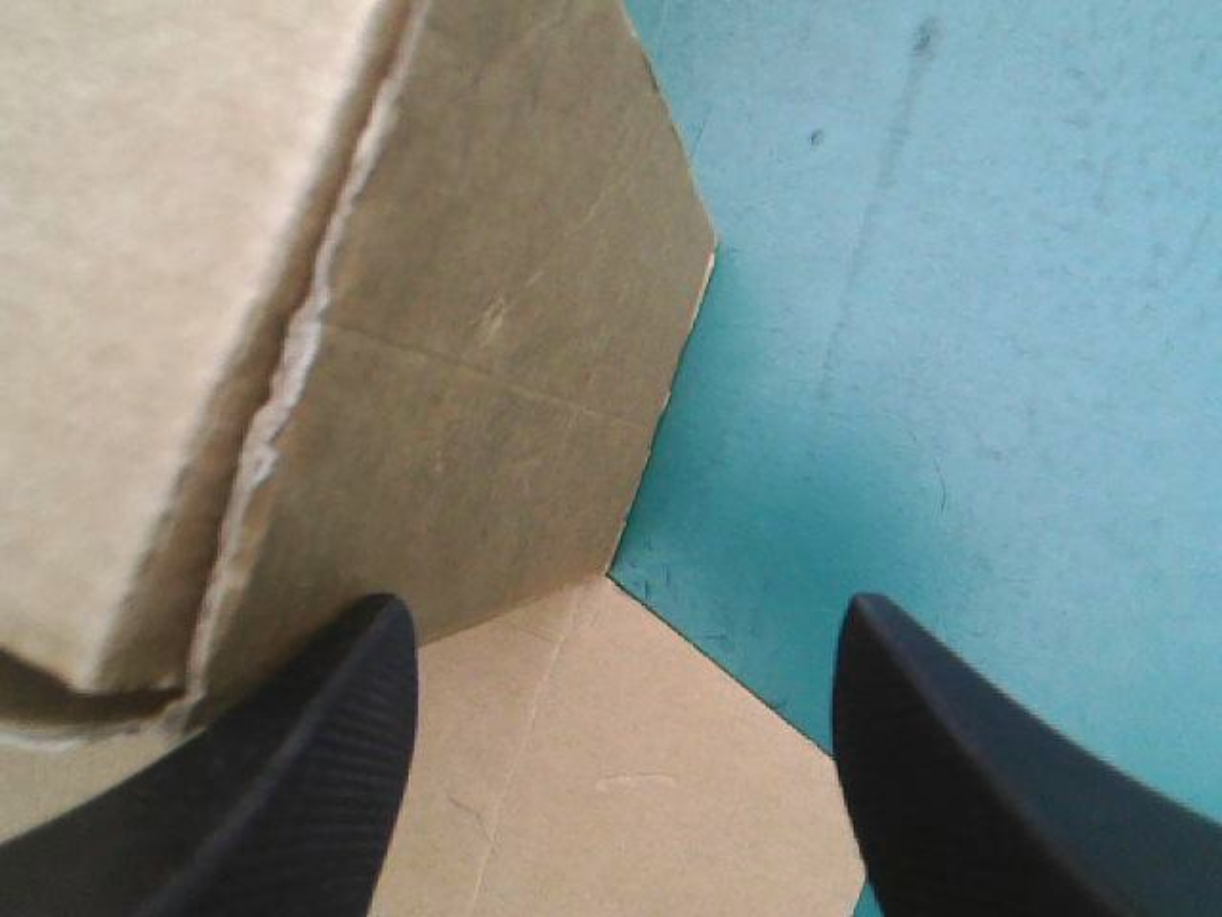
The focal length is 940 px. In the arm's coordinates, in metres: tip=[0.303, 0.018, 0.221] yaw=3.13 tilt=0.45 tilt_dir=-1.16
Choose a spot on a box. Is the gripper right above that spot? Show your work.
Box: at (478, 383)
Going straight down, the gripper lands at: (709, 552)
Gap right in the image ≈ -0.021 m
Gap up in the image ≈ 0.036 m
Image right, in the arm's axes = (cos(yaw), sin(yaw)) = (cos(3.13), sin(3.13)) = (-1.000, 0.012)
Image up, in the arm's axes = (-sin(yaw), cos(yaw)) = (-0.012, -1.000)
Move = gap right · image right + gap up · image up = -0.021 · (-1.000, 0.012) + 0.036 · (-0.012, -1.000) = (0.021, -0.036) m
New position = tip + move = (0.303, 0.018) + (0.021, -0.036) = (0.324, -0.018) m
Distance to move = √(0.021² + (-0.036)²) = 0.042 m
Lined up (within 0.02 m)? 0.042 ≥ 0.02, so no
